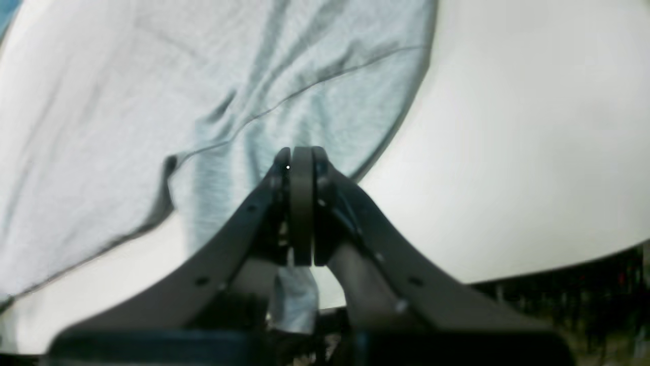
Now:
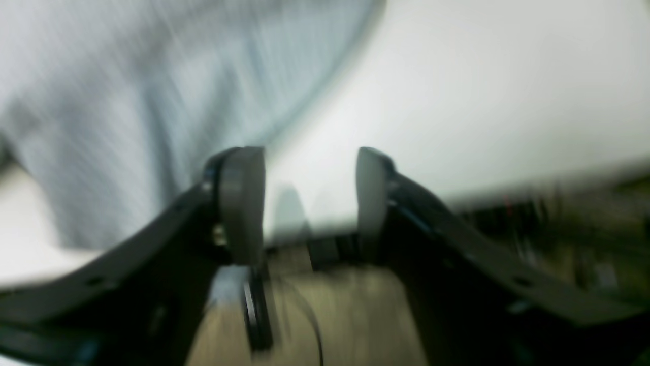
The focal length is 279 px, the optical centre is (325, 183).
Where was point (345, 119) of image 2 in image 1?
[405, 189]
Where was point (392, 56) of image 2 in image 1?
[443, 129]
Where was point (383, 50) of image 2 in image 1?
[434, 125]
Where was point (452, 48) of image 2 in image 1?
[502, 115]
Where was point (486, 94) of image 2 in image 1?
[547, 152]
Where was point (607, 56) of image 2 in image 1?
out of view
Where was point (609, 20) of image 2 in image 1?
out of view
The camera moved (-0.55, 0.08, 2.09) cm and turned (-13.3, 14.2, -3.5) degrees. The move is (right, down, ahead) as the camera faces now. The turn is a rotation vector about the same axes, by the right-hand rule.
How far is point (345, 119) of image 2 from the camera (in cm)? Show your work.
Match in image 1: (405, 189)
Lens distortion: small
Corrected for the turn = (405, 189) rotated by (13.3, -14.2, 3.5) degrees = (336, 127)
Disparity in x = 336 - 345 = -9 px, too small to triangulate
Estimated depth ≈ 18.9 cm
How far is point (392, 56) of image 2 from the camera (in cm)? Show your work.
Match in image 1: (443, 129)
Lens distortion: small
Corrected for the turn = (443, 129) rotated by (13.3, -14.2, 3.5) degrees = (378, 69)
Disparity in x = 378 - 392 = -14 px
Pixels from centre = 378 - 325 = 53 px
Depth = (focal length * move right - pixels from centre * move ahead) / disparity = (279 * (-0.55) - 53 * 2.09) / (-14) = (-153.45 - 110.77) / (-14) = -264.22 / (-14) = 18.9 cm
